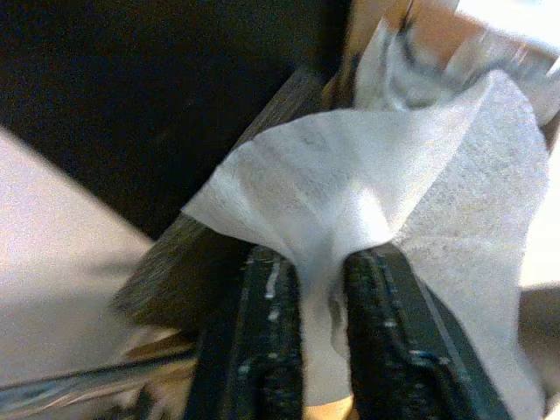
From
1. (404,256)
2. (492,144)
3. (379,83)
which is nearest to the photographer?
(404,256)

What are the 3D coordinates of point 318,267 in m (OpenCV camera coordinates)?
(0.009, 0.014, 0.085)

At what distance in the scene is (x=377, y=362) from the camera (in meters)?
0.064

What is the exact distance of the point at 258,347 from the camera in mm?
63

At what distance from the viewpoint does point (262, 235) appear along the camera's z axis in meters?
0.088

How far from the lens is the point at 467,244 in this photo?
11.4 centimetres

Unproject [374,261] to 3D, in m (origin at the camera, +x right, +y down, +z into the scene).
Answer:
(0.020, 0.011, 0.077)

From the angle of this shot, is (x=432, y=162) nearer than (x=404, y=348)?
No

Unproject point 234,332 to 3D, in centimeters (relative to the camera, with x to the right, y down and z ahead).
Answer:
(-0.9, 2.3, 6.6)

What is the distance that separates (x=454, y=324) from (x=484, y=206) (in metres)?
0.065

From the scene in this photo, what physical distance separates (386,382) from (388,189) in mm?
52

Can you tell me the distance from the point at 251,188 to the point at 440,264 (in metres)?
0.063

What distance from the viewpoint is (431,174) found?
103 mm

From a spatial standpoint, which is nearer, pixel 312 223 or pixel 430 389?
pixel 430 389

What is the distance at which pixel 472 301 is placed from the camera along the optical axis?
117 millimetres

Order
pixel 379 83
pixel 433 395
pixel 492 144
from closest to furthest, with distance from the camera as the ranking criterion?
pixel 433 395 → pixel 492 144 → pixel 379 83

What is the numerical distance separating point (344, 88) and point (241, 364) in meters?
0.363

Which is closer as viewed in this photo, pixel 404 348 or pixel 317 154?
pixel 404 348

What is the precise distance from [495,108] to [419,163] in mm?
40

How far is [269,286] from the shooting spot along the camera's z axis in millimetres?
74

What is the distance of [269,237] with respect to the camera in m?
0.088

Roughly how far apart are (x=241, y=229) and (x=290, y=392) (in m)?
0.042

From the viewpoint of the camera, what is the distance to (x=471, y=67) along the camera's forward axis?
0.361m
